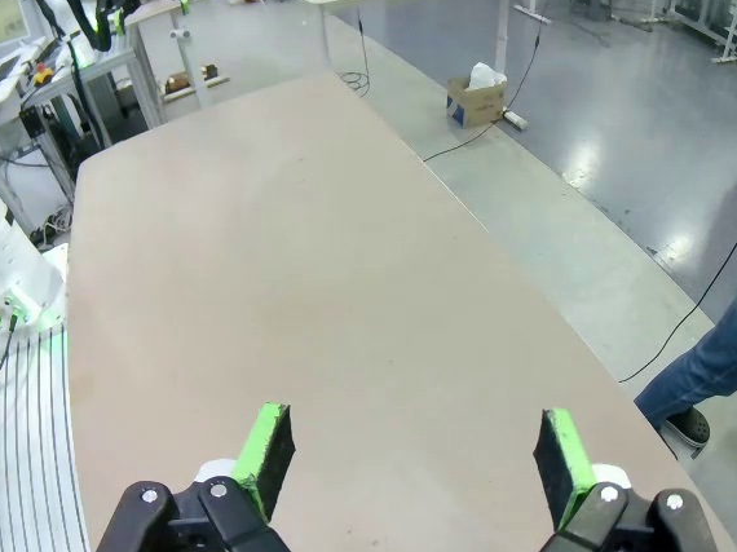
> From the camera, how far is the point at (x=369, y=507)?
(a) 33 in
(b) 16 in
(c) 4 in
(d) 8 in
b
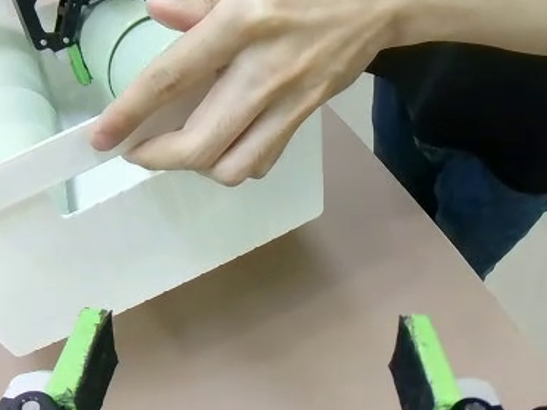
> From the camera, how far is the point at (x=231, y=401)?
(a) 9 in
(b) 5 in
(c) 17 in
(d) 32 in
c
